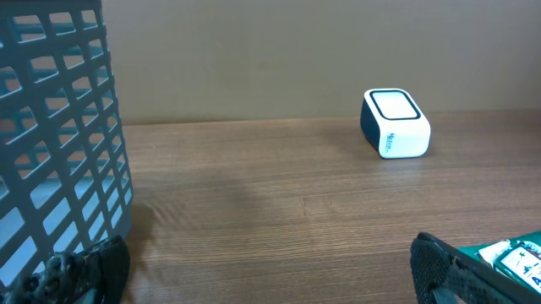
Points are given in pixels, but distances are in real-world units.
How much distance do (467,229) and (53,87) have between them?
0.432 m

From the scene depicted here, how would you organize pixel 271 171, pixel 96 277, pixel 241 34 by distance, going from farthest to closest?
pixel 241 34
pixel 271 171
pixel 96 277

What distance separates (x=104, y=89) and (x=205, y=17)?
327mm

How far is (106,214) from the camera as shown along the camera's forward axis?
0.893 ft

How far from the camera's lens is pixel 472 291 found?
2.55 inches

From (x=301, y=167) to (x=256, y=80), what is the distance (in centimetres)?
24.0

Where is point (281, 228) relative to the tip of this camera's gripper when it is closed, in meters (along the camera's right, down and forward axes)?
(0.012, 0.058, 0.239)

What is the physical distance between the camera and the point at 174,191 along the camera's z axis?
1.314 feet

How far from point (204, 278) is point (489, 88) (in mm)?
732

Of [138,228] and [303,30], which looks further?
[303,30]

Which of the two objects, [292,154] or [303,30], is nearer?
[292,154]

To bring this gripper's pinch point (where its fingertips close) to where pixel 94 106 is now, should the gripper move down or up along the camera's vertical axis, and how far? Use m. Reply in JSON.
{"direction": "up", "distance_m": 0.081}

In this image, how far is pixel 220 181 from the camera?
0.420 meters

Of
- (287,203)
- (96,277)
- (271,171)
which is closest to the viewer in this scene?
(96,277)

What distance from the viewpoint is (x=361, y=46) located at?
0.567 m

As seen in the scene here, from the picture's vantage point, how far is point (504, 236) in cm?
31.8

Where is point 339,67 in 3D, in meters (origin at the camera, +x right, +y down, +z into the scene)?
(0.143, -0.183, 0.585)

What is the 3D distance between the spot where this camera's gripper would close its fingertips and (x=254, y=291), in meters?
0.196

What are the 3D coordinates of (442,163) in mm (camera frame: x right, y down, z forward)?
(286, 18, 458)

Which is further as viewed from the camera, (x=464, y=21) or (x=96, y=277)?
(x=464, y=21)

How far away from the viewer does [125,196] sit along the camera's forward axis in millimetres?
328

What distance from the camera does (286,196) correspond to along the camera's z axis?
388 millimetres

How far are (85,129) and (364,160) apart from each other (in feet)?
1.296

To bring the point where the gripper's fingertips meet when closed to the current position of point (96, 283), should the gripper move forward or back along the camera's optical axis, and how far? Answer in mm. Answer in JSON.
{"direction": "back", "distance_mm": 17}

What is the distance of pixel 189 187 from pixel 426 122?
1.297 ft

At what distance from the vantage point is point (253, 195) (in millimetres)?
390

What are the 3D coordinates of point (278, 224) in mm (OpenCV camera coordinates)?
(8, 89, 341)
